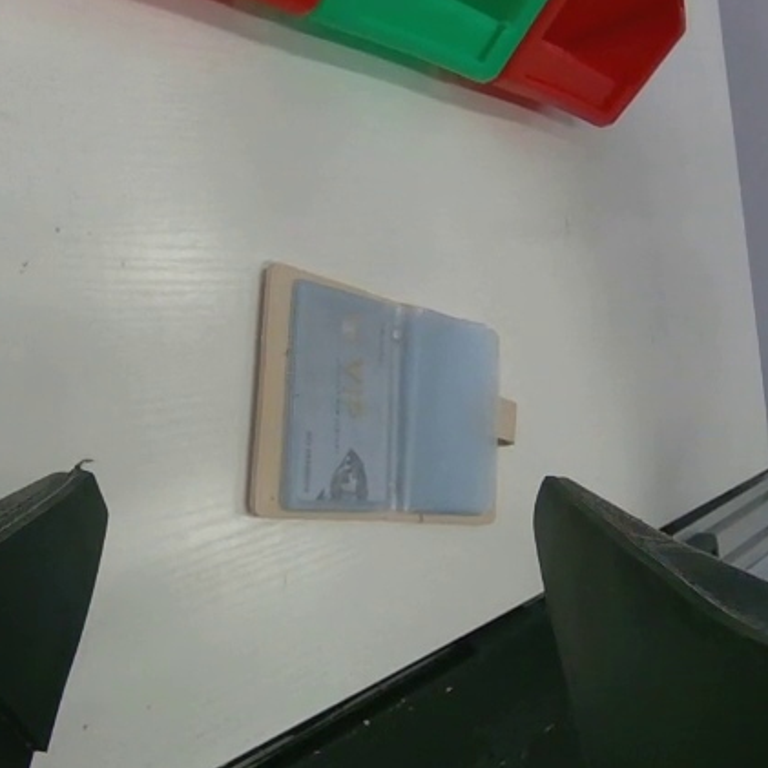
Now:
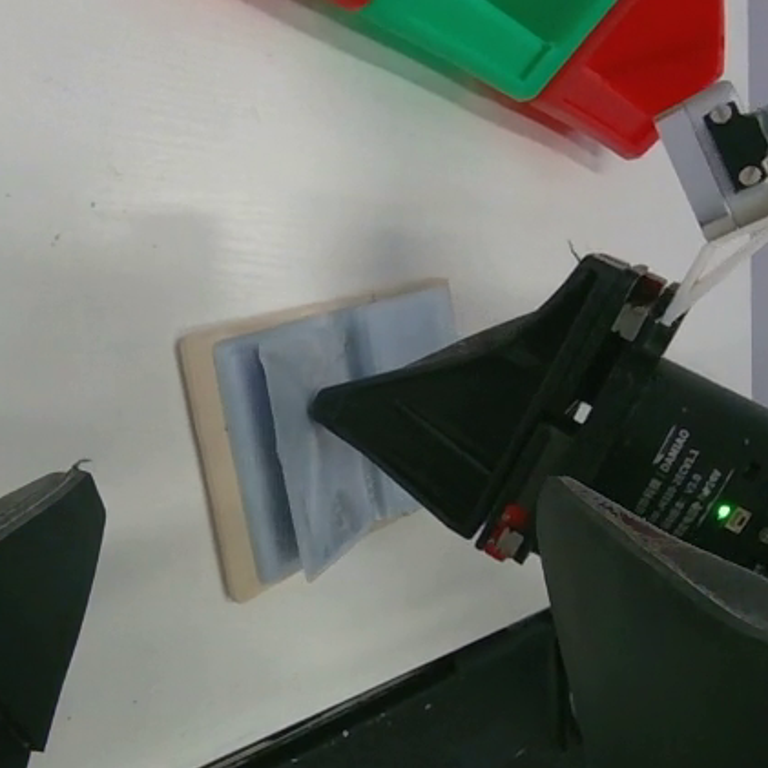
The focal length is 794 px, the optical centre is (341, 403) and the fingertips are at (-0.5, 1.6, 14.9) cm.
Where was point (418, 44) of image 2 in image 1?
[375, 41]
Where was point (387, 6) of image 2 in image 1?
[336, 8]
